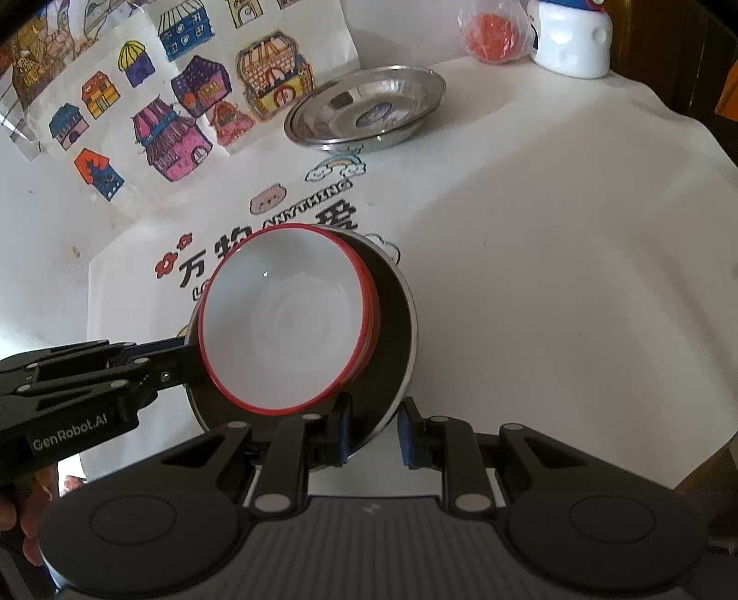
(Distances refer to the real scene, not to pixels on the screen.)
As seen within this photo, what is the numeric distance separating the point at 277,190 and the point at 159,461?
0.962 feet

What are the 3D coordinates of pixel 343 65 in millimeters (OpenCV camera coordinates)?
(-35, -304, 323)

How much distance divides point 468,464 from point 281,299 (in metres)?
0.116

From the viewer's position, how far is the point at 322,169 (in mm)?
301

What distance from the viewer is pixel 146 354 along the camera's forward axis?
0.147 meters

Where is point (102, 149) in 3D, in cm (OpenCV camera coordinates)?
(-31.9, -20.1, 26.8)

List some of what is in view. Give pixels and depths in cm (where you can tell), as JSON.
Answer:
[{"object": "white bottle", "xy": [572, 41]}, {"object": "top red-rimmed bowl", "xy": [290, 318], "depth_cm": 15.2}]

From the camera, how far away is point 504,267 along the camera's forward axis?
0.692ft

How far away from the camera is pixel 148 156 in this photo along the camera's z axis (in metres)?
0.311

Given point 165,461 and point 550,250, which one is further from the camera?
point 550,250

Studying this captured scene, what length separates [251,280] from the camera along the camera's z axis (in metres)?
0.156

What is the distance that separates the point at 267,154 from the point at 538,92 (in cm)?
31.7

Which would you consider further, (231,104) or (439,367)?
(231,104)

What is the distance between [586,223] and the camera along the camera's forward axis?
208 mm

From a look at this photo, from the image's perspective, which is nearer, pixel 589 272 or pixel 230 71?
pixel 589 272

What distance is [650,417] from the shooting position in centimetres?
14.4

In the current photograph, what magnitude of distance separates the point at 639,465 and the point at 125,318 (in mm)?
446

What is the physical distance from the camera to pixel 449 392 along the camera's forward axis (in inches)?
7.37
